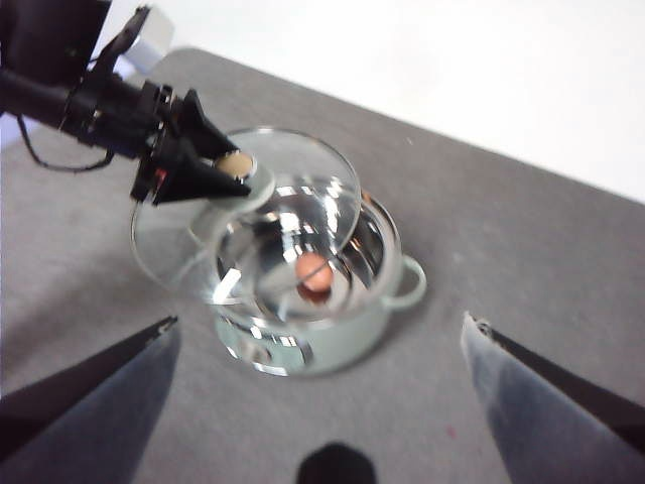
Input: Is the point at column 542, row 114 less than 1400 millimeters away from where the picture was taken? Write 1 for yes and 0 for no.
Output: 1
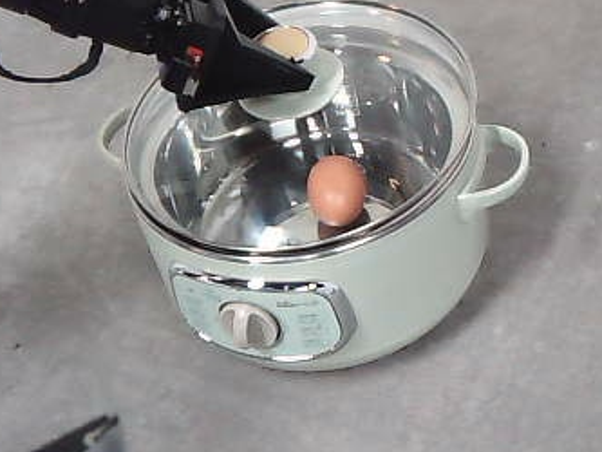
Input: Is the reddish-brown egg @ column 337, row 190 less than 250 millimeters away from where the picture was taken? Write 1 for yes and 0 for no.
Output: 0
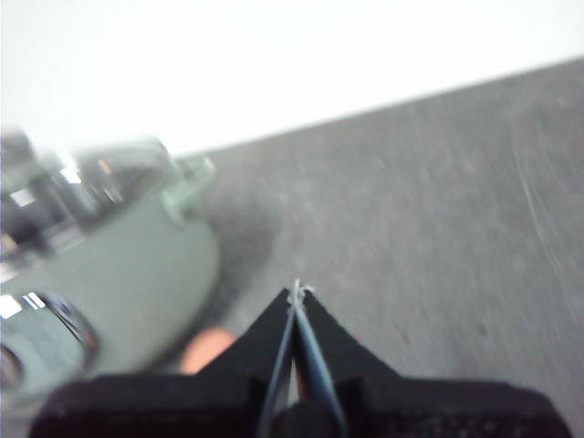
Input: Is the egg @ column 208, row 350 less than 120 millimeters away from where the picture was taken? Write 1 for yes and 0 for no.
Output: 0
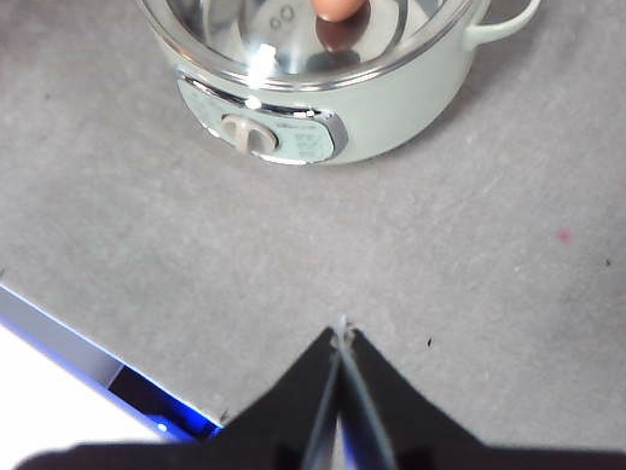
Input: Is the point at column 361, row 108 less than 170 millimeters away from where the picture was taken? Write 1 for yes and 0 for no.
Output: 0
